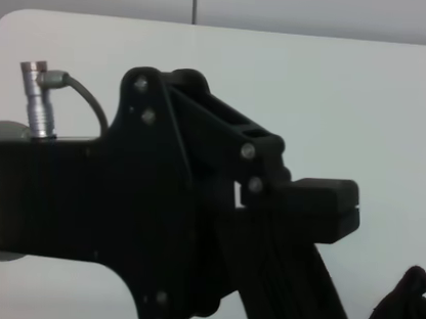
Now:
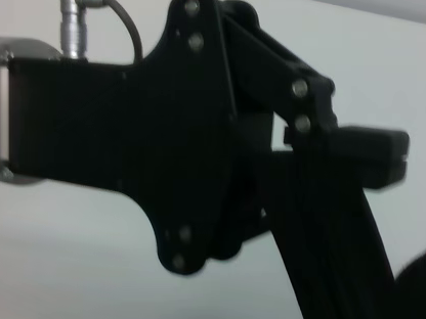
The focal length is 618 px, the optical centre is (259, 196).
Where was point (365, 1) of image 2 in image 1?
[341, 29]
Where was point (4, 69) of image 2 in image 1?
out of view
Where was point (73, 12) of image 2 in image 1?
[36, 95]
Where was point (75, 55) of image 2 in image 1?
[43, 134]
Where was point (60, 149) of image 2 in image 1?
[37, 224]
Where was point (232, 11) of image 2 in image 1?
[181, 82]
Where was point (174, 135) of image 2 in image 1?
[139, 202]
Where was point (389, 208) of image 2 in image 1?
[382, 230]
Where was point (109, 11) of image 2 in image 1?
[93, 69]
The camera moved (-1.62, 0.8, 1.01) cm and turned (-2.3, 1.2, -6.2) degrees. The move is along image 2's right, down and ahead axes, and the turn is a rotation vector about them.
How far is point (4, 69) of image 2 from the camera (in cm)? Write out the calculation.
Same point in image 1: out of view, so can't triangulate
Depth by eye ~ 21.2 cm
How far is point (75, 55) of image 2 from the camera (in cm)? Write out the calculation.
Same point in image 1: (43, 134)
Lens distortion: small
Corrected for the turn = (43, 134) rotated by (2.3, -1.2, 6.2) degrees = (37, 84)
Shift in x = 37 - 75 = -38 px
Pixels from centre = 37 - 259 = -222 px
Depth = (focal length * move right - pixels from centre * move ahead) / shift = (618 * (-1.62) - (-222) * 1.01) / (-38) = (-1001.16 - (-224.22)) / (-38) = -776.94 / (-38) = 20.4 cm
